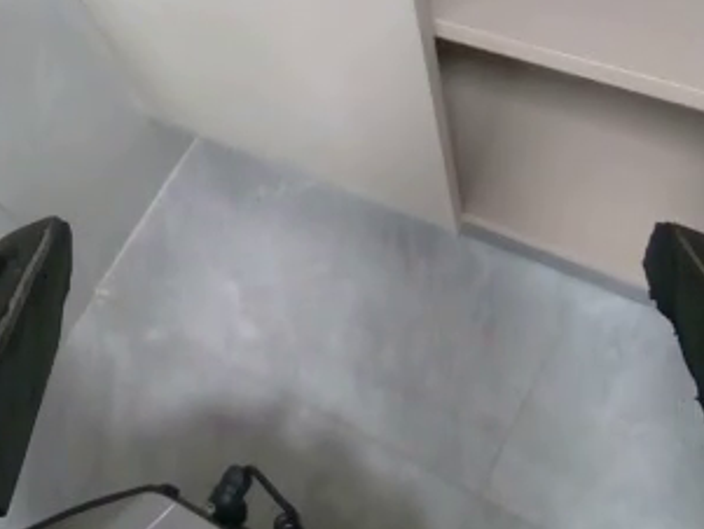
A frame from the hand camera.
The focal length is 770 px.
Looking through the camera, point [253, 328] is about 94.2cm away.
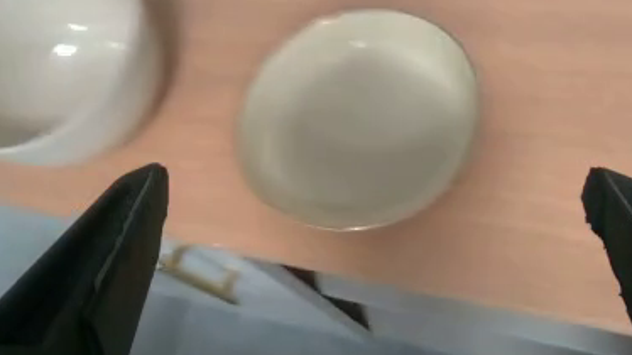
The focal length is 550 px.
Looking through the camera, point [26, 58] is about 40.6cm away.
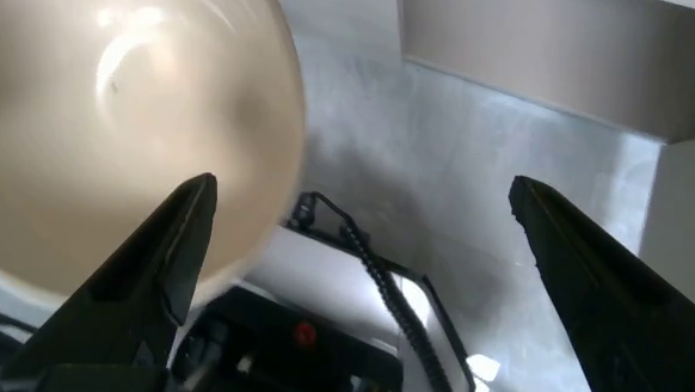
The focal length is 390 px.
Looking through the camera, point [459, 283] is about 69.8cm away.
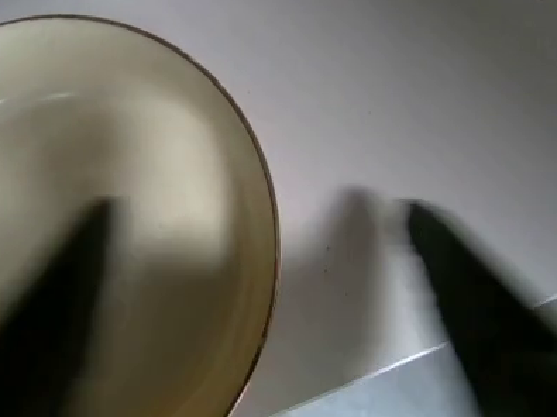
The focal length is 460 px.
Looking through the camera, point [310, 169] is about 15.6cm away.
